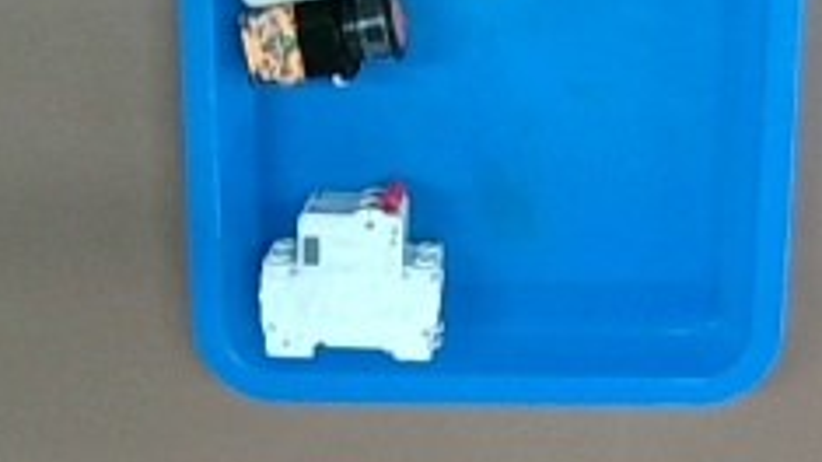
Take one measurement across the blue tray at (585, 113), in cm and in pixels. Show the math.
Real size ≈ 26.1 cm
Edge pixels: (183, 15), (799, 22)
Size in pixels = √((799 − 183)² + (22 − 15)²) = 616 px
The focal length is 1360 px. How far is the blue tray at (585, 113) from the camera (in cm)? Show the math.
Depth = focal length × real size / size in pixels = 1360 × 26.1 / 616 = 57.6 cm
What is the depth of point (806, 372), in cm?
64.4
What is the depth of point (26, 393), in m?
0.641
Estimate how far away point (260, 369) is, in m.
0.604
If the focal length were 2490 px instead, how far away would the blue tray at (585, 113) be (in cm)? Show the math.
Depth = focal length × real size / size in pixels = 2490 × 26.1 / 616 = 105.5 cm
